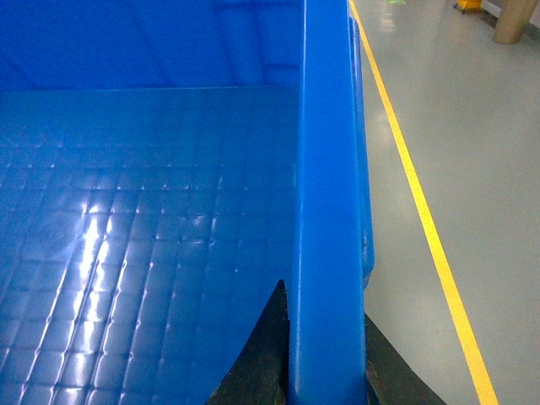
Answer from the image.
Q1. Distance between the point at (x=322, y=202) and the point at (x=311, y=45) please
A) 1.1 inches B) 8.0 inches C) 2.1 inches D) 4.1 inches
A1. C) 2.1 inches

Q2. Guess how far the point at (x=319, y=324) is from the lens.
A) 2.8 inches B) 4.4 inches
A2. A) 2.8 inches

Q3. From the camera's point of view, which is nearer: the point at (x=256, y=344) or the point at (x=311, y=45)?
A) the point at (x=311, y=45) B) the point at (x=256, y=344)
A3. B) the point at (x=256, y=344)

